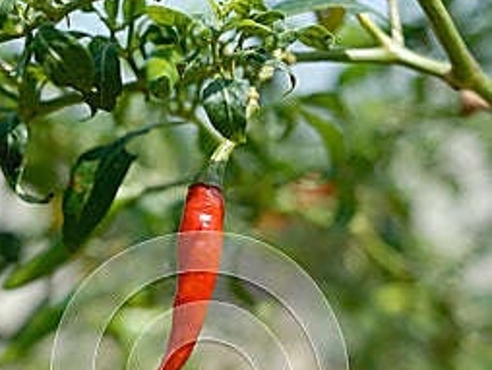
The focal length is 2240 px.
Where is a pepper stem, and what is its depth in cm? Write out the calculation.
Position in the image: (225, 150)
Edges: (206, 183), (258, 93)
Apparent span = √((258 - 206)² + (183 - 93)²) = 104 px
True span ≈ 2.6 cm
Distance from the camera = focal length × true span / apparent span = 2240 × 2.6 / 104 = 56.0 cm
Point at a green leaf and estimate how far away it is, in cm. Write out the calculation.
Position in the image: (93, 190)
Edges: (66, 246), (124, 136)
Apparent span = √((124 - 66)² + (246 - 136)²) = 124 px
True span ≈ 3.5 cm
Distance from the camera = focal length × true span / apparent span = 2240 × 3.5 / 124 = 63.2 cm
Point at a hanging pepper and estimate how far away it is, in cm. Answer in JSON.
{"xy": [196, 256], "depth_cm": 56.8}
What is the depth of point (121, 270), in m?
0.853
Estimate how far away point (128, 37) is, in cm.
60.7
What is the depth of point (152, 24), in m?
0.627
